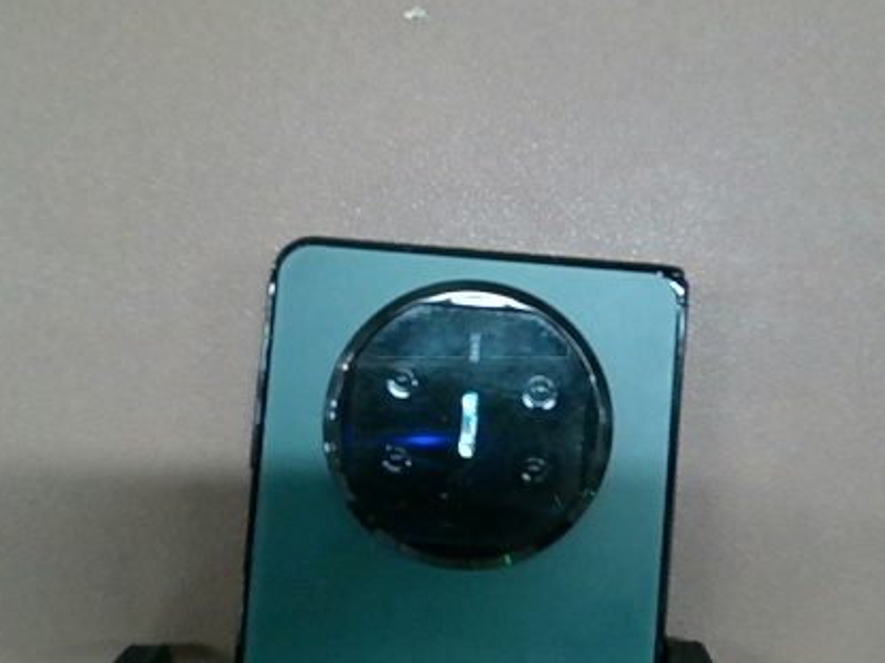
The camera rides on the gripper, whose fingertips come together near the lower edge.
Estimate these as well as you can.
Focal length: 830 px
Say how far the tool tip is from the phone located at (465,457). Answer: About 5.4 centimetres
